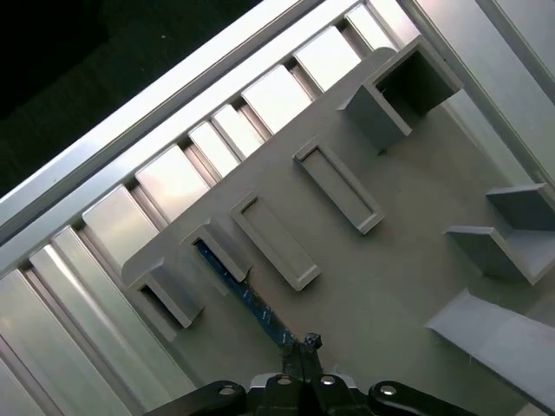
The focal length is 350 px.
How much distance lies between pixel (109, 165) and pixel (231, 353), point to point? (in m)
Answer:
0.131 m
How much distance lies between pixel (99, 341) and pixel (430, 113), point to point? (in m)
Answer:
0.237 m
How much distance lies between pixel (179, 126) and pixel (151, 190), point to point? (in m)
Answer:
0.041 m
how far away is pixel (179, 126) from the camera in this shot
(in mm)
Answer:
203 mm
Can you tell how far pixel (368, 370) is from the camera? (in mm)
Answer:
199 mm
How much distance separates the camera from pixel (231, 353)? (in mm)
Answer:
197 mm
